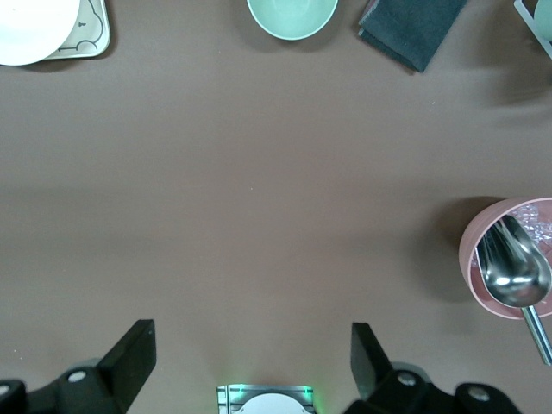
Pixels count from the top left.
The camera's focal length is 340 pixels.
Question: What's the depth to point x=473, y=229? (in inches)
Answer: 20 in.

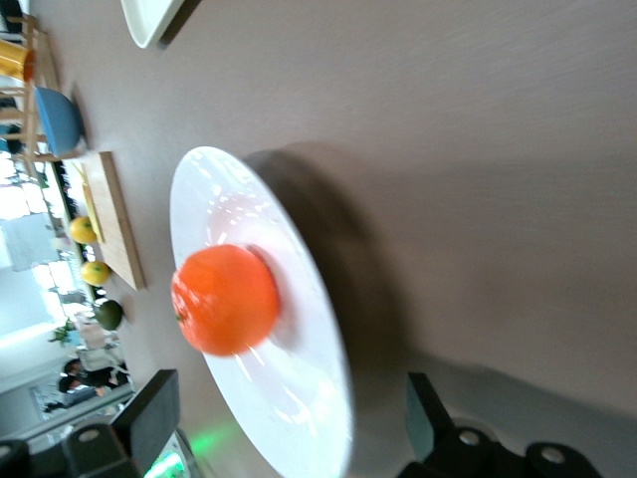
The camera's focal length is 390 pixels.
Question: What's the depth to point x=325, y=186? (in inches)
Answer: 8 in.

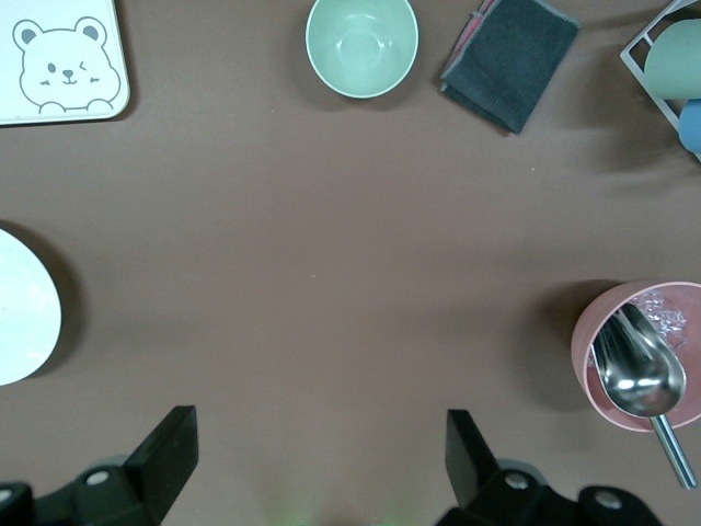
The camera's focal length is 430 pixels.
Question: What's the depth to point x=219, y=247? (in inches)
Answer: 22 in.

